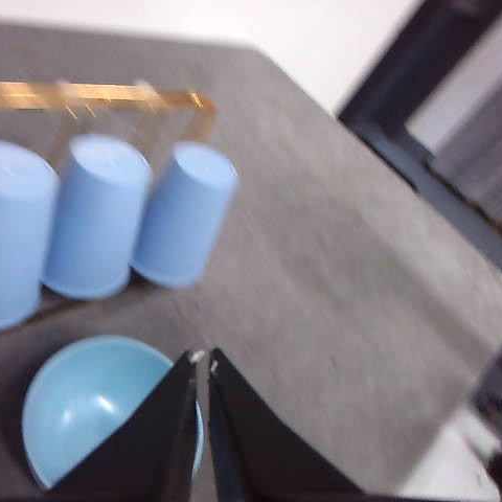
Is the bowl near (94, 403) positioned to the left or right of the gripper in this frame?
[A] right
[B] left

[B] left

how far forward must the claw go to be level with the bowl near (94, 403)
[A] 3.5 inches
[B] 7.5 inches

[B] 7.5 inches

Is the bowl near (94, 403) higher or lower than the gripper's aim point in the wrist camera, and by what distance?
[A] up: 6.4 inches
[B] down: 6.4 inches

[B] down: 6.4 inches

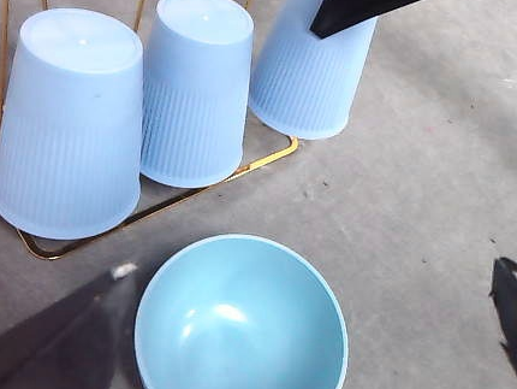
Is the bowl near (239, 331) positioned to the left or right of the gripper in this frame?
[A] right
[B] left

[B] left

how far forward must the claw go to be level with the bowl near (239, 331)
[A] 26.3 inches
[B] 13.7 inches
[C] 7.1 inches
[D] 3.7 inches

[C] 7.1 inches

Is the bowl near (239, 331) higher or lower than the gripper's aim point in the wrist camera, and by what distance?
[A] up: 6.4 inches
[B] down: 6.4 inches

[B] down: 6.4 inches

